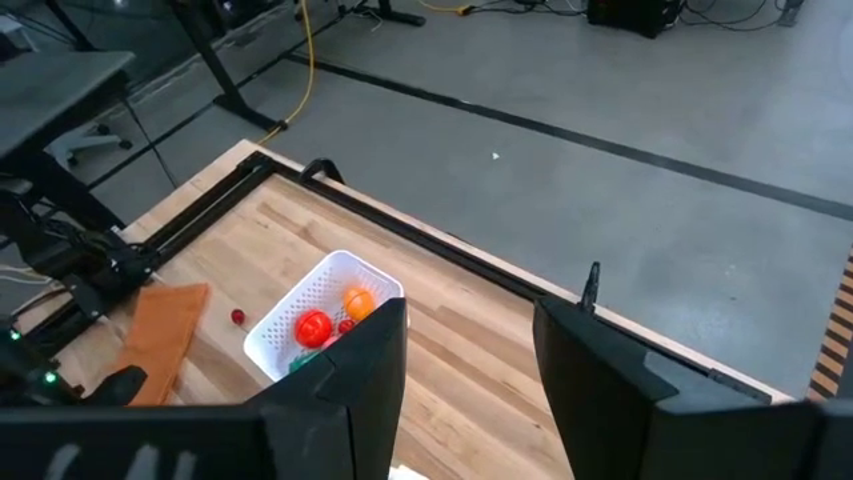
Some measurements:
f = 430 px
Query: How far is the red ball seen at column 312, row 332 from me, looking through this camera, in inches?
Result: 24.1 inches
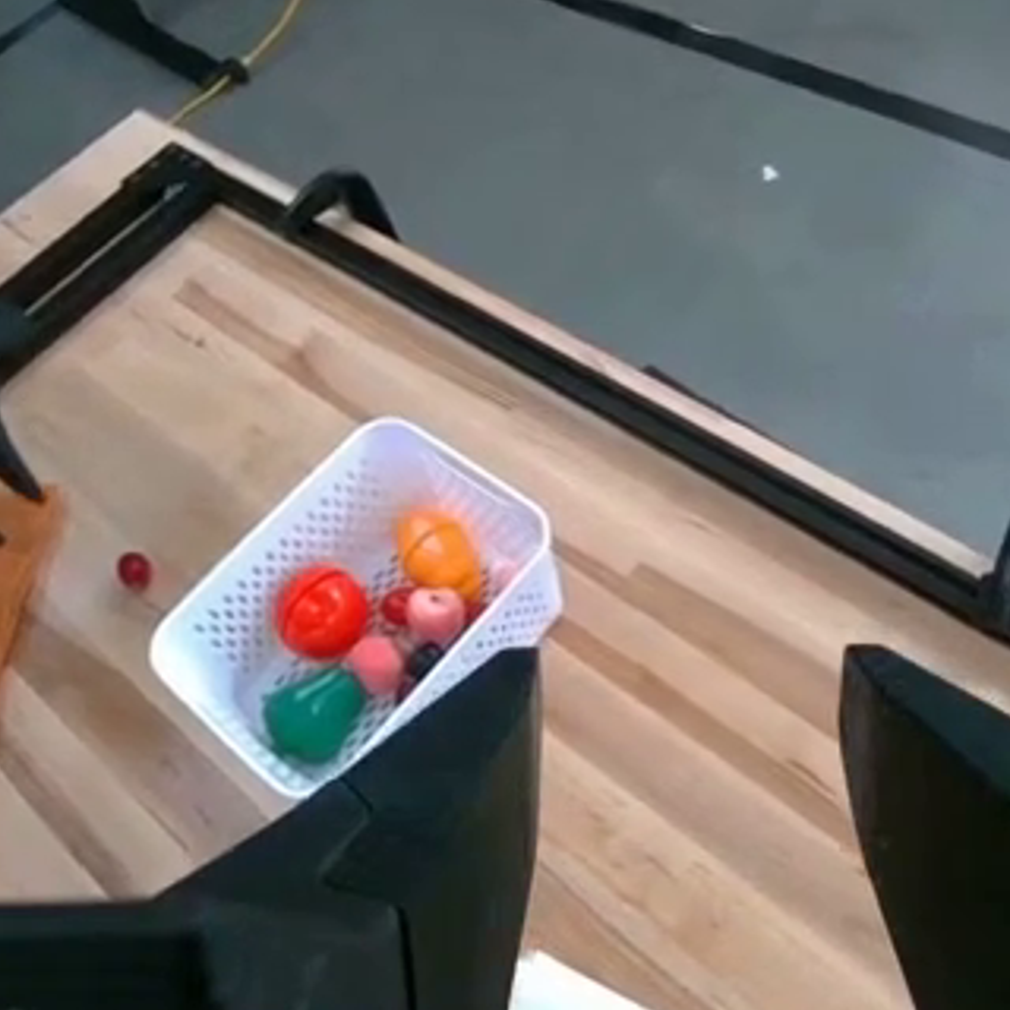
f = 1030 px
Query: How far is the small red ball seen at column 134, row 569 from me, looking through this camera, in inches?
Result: 26.4 inches
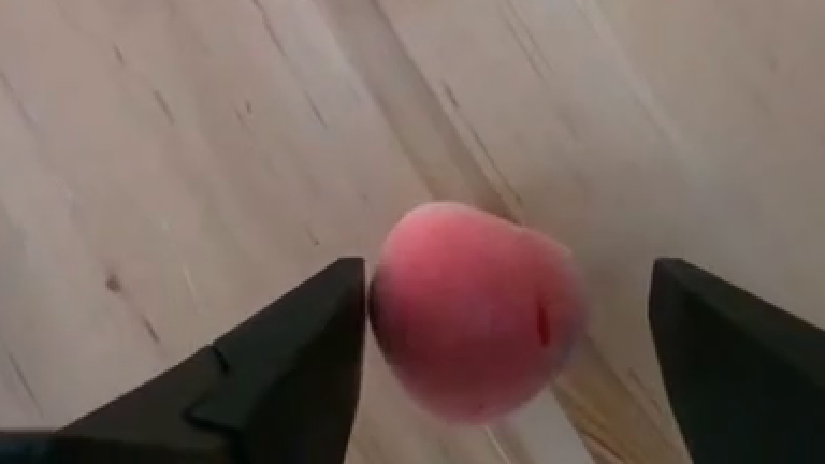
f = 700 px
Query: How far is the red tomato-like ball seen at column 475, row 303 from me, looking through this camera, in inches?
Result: 3.9 inches
